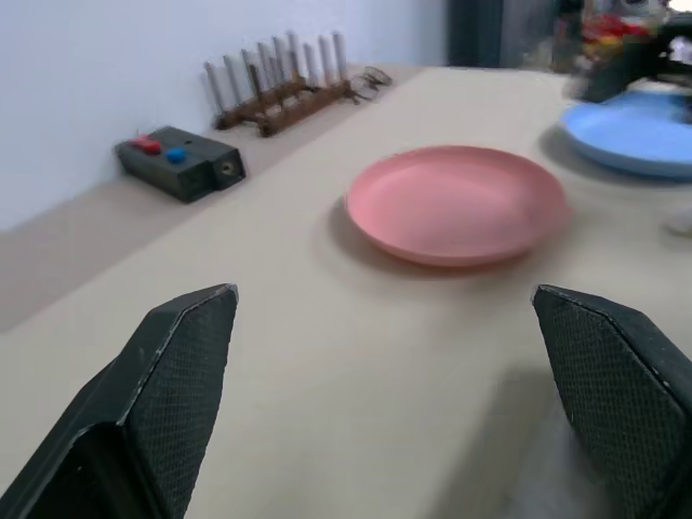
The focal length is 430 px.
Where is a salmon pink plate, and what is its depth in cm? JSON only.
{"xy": [443, 205], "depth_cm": 39.6}
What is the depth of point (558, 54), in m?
1.099
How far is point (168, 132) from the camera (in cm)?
57.0
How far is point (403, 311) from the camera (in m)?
0.301
